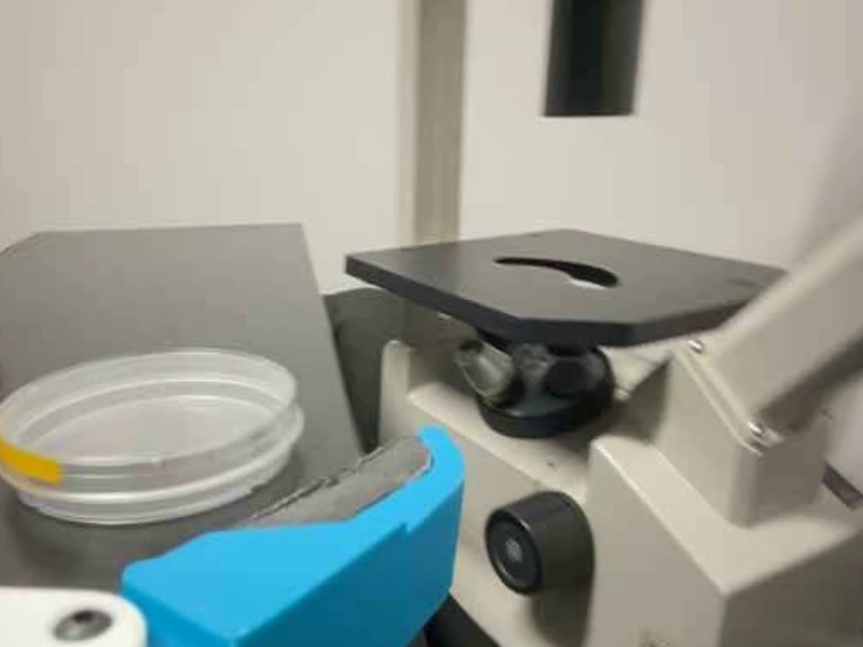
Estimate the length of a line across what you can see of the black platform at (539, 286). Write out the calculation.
Physical size ≈ 18.8 cm
Endpoints: (368, 282), (755, 293)
Apparent size = √((755 - 368)² + (293 - 282)²) = 387 px
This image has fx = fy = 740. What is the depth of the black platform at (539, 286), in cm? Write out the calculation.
Depth = focal length · physical size / apparent size = 740 · 18.8 / 387 = 35.9 cm
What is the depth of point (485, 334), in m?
0.40
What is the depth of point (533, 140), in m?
1.09
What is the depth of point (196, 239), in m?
0.63
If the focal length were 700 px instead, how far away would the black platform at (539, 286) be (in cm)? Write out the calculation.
Depth = focal length · physical size / apparent size = 700 · 18.8 / 387 = 34.0 cm
